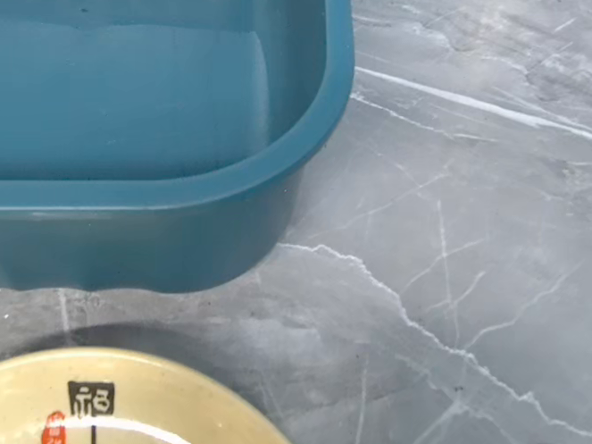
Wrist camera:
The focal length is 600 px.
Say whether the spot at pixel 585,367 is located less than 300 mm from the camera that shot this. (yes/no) Yes
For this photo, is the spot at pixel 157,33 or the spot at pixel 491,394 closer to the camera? The spot at pixel 491,394
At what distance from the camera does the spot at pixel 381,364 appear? 195 mm
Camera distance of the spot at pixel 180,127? 233 mm
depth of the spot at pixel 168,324 196 mm
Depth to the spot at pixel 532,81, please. 269 mm
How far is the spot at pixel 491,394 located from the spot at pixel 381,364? 32 mm
